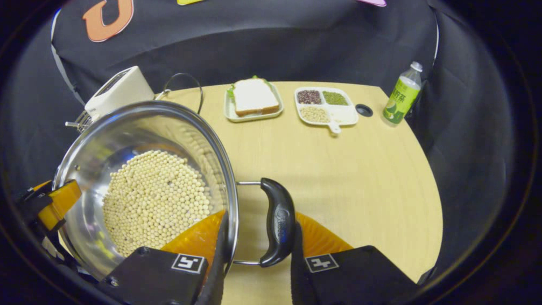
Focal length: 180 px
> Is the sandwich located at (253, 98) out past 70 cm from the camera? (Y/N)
N
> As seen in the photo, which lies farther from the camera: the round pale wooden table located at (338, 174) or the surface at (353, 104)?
The surface at (353, 104)
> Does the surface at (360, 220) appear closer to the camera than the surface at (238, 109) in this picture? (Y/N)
Y
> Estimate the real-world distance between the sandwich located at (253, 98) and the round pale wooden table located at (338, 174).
~28.1 cm
